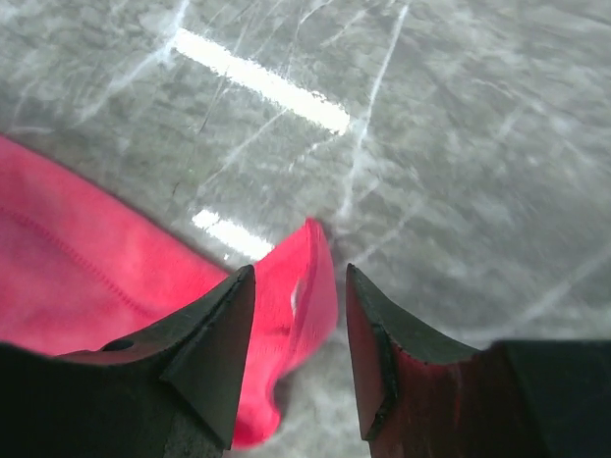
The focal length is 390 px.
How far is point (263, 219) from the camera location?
211mm

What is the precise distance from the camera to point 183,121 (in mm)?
211

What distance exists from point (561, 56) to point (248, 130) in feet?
0.495

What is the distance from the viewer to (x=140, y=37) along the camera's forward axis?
0.680 ft

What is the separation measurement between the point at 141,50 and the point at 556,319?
0.257m

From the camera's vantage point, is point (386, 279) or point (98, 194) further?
point (98, 194)

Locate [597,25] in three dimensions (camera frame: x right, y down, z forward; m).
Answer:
(0.127, -0.089, 0.163)

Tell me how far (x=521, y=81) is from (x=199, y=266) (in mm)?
187

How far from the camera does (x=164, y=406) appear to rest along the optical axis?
0.205 ft

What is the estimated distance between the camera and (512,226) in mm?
185

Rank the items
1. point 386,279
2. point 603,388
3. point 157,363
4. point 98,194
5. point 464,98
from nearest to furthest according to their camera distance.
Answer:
point 603,388
point 157,363
point 464,98
point 386,279
point 98,194

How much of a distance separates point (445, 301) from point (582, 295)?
6.4 cm

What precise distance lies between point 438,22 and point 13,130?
249mm

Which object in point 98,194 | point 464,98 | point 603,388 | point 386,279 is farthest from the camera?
point 98,194

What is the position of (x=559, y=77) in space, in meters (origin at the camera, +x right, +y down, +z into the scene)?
(0.114, -0.068, 0.170)

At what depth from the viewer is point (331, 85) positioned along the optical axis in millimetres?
191

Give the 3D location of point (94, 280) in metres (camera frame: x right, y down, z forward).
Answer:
(-0.131, 0.032, 0.240)

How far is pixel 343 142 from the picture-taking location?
19.5 centimetres

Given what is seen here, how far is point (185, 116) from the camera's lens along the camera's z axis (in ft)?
0.689

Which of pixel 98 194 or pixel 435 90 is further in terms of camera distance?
pixel 98 194

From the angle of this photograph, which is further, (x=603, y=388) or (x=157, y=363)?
(x=157, y=363)

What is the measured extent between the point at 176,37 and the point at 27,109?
0.345 feet

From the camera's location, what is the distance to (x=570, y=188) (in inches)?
6.96
